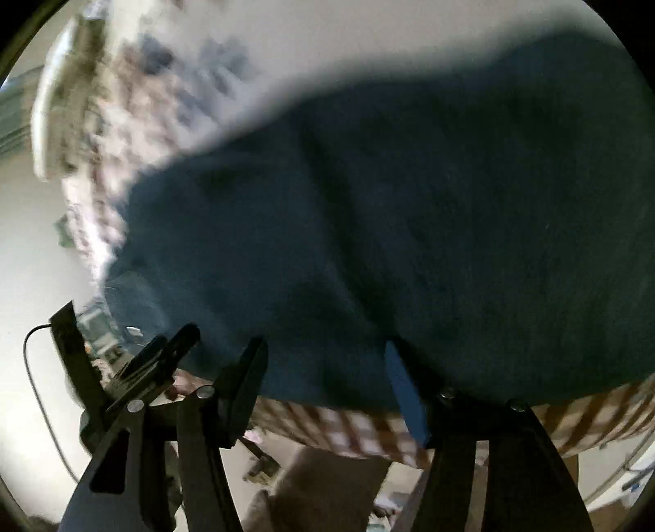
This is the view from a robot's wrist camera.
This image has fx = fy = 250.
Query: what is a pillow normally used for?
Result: it's used to support your head while you rest or sleep.
Query: Does point x=342, y=175 lie beyond 4.6 cm of the camera?
Result: Yes.
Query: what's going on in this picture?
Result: black gripper fingers are reaching toward a large dark blue-green piece of fabric lying on a surface covered with patterned cloth.
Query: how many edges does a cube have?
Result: a cube has twelve edges.
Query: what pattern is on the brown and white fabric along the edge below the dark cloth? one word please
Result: checkered
